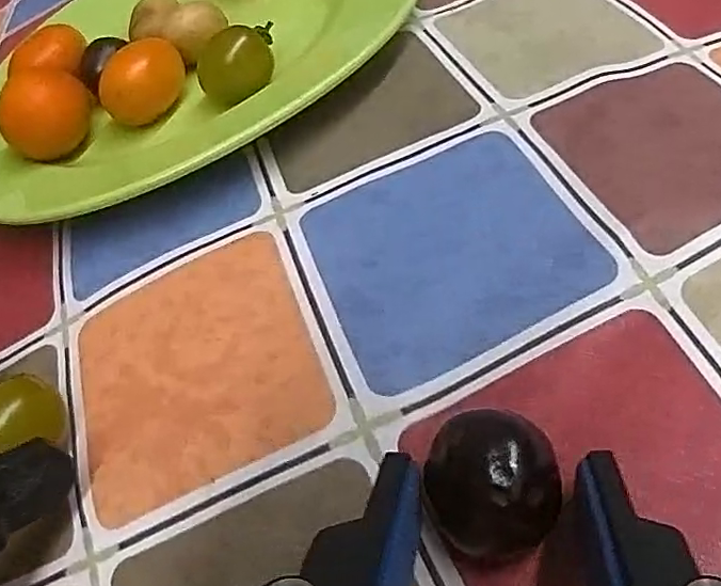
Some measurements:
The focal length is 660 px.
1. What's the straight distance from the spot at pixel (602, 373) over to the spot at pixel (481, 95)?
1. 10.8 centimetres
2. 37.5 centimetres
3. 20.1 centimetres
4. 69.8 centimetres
1. 10.8 centimetres
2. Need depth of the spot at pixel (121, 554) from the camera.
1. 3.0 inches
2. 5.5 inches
2. 5.5 inches
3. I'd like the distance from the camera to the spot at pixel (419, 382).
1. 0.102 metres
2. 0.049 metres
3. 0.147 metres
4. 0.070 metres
3. 0.147 metres
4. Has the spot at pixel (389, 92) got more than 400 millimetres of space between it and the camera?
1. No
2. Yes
1. No
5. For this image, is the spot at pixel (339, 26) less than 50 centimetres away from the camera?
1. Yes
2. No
1. Yes
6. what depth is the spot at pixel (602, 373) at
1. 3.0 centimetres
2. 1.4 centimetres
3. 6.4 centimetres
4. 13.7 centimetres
4. 13.7 centimetres
